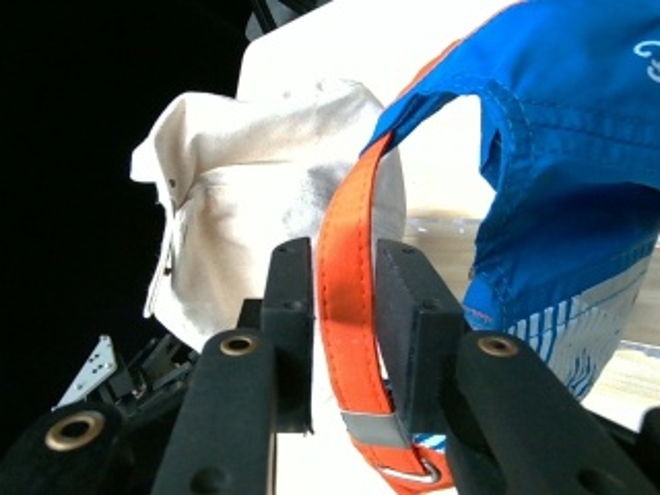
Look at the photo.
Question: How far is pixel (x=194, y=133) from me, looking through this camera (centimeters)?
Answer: 22 cm.

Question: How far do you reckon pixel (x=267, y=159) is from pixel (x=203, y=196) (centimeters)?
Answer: 4 cm.

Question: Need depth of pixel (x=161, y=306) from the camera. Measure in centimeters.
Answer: 22 cm.

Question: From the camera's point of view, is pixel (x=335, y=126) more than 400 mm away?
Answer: No.

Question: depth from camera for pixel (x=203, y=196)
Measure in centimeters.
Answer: 23 cm.

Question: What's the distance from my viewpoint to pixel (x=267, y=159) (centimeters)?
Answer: 24 cm.

